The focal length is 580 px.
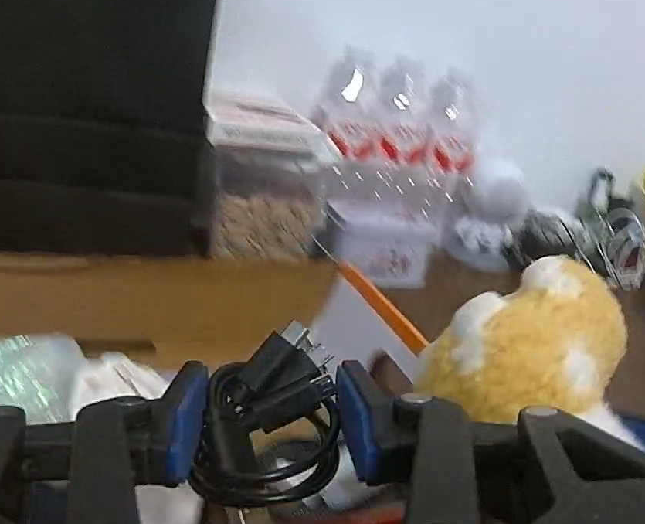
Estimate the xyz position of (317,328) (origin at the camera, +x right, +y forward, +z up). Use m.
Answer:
(-0.003, 0.426, -0.049)

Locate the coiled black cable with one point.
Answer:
(266, 423)

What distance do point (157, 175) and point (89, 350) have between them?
190 mm

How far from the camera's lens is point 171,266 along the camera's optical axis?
0.364 m

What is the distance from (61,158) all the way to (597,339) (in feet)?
1.489

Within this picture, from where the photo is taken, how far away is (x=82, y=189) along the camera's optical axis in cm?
48.7

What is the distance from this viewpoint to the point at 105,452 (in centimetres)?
8.1

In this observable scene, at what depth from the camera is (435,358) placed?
19.2 cm

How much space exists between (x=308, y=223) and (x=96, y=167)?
20.2 cm

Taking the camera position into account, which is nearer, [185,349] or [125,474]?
[125,474]

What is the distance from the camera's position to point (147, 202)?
1.655 ft

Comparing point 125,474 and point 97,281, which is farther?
point 97,281

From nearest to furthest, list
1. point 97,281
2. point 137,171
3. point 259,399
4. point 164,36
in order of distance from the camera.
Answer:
1. point 259,399
2. point 97,281
3. point 164,36
4. point 137,171

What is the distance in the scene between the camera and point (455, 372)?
180 mm

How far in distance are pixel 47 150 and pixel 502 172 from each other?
498mm

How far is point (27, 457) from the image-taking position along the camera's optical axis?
0.086 meters

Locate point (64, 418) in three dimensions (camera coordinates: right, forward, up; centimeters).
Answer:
(-9.8, 20.1, -6.1)

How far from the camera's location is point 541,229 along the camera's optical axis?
698 millimetres
